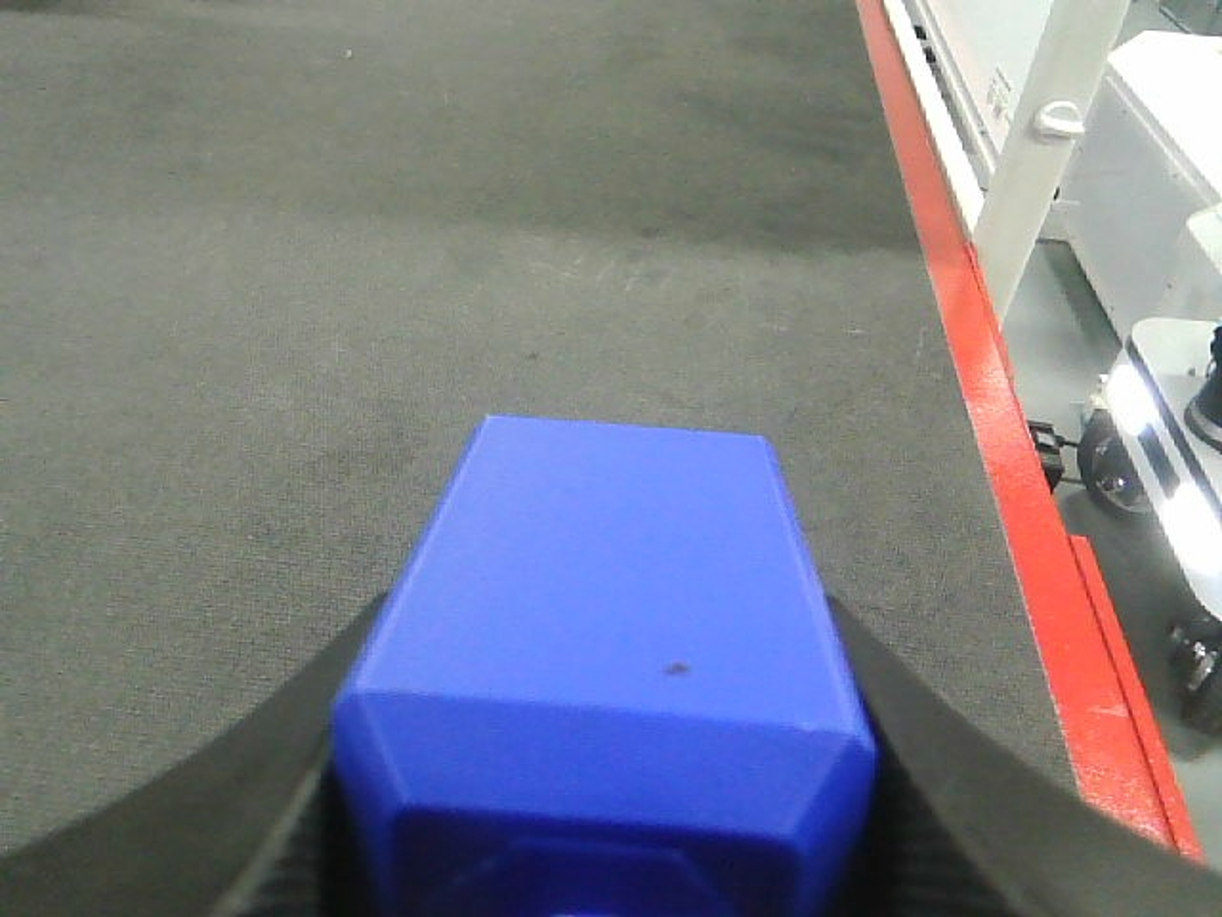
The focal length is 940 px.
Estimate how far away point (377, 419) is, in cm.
46.4
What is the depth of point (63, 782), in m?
0.320
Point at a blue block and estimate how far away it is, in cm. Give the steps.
Location: (600, 715)
Endpoints: (356, 666), (846, 666)
Size in the image = 846 − 356 = 490 px
Real size ≈ 4.5 cm
Distance = focal length × real size ÷ size in the image = 940 × 4.5 ÷ 490 = 8.6 cm
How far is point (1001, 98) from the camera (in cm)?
65.0
